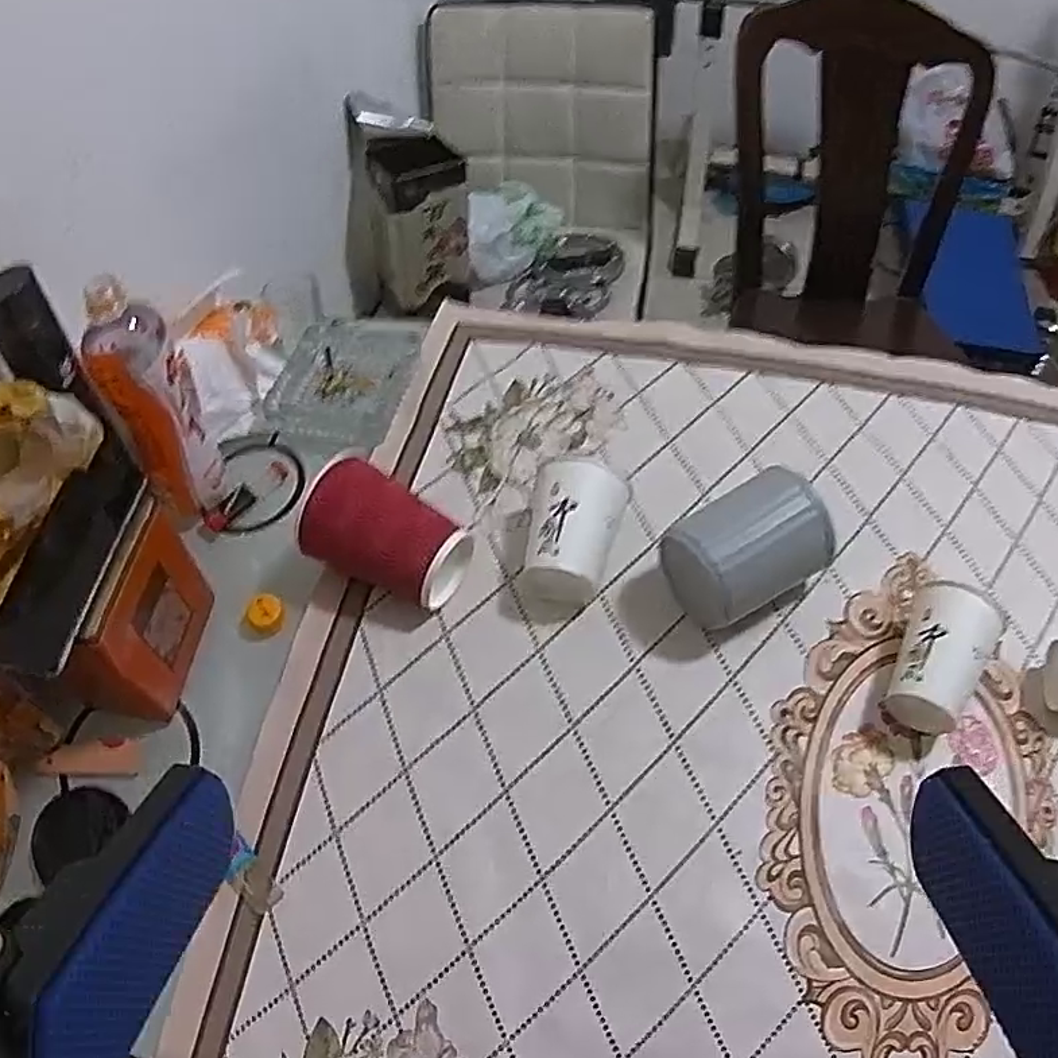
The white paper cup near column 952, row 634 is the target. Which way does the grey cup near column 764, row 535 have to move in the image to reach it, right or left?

right

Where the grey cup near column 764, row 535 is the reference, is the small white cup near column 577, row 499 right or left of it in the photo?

left

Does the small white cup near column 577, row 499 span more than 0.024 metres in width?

yes

